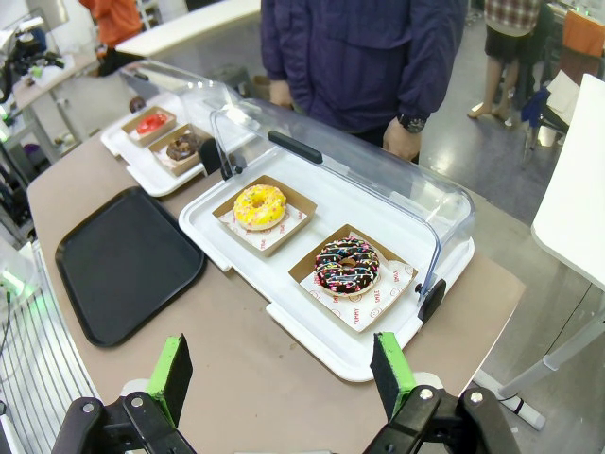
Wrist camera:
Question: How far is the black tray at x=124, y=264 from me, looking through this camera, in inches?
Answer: 23.1

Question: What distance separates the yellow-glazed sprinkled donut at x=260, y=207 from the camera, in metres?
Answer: 0.583

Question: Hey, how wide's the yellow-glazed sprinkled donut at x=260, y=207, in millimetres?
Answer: 95

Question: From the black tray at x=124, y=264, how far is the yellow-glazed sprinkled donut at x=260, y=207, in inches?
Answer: 11.2

